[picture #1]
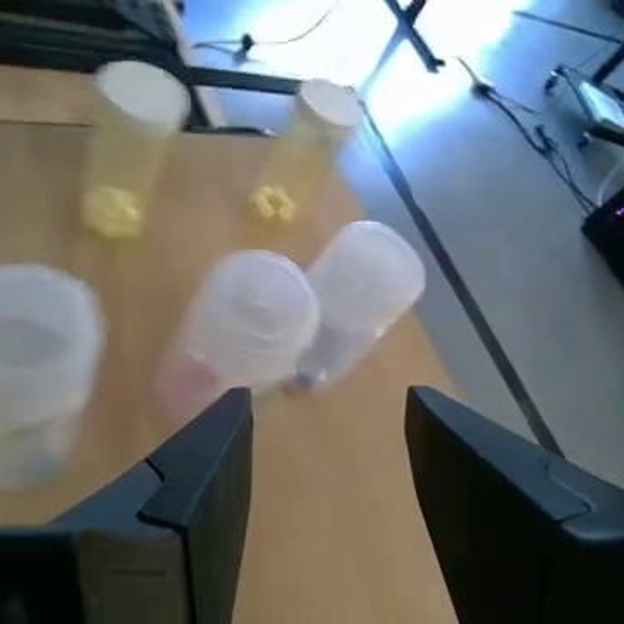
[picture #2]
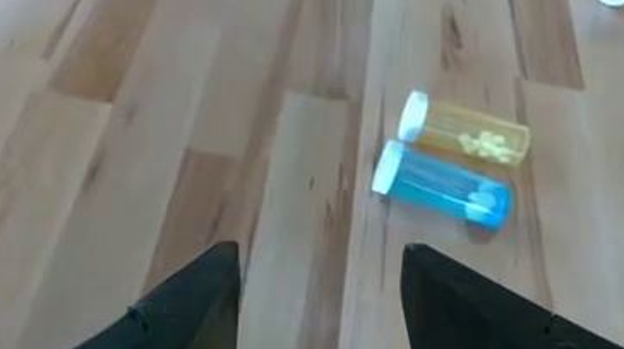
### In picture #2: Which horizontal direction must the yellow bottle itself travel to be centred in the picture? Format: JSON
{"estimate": "left"}

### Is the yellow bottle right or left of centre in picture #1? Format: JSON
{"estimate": "left"}

